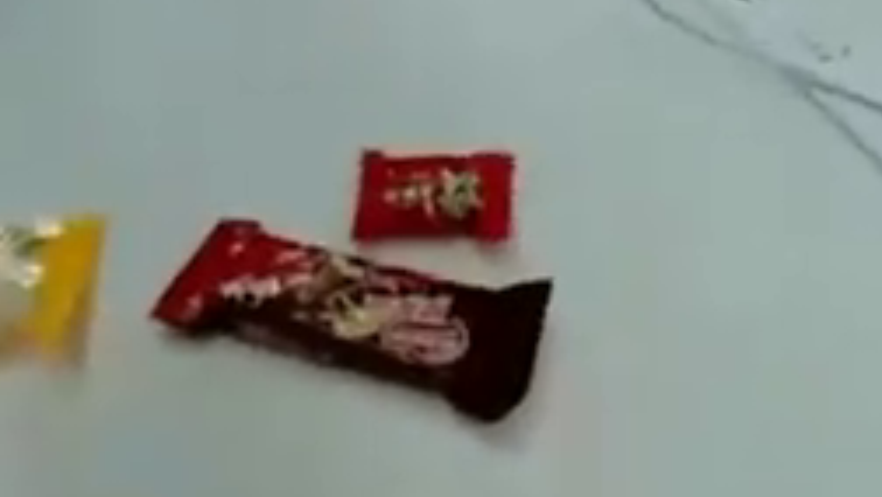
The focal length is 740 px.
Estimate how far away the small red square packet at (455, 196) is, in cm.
20.2
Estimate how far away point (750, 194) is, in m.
0.22
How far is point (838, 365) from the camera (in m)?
0.19
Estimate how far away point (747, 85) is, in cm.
24.7
